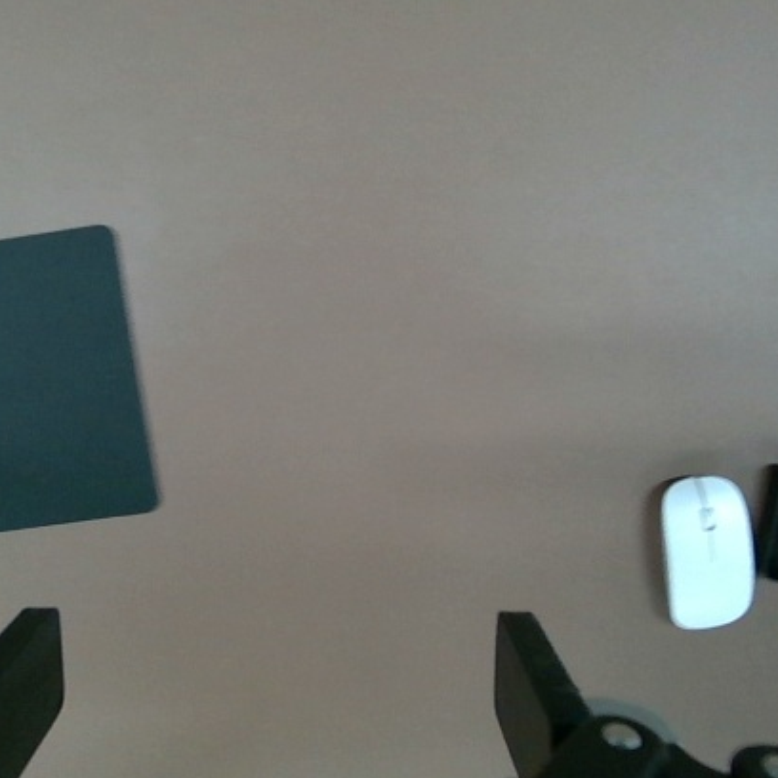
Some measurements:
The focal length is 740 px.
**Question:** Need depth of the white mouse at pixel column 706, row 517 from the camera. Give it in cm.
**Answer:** 51.1 centimeters

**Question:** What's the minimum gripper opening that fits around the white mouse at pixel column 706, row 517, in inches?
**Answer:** 2.3 inches

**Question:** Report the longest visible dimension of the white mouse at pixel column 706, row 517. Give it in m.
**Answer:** 0.107 meters

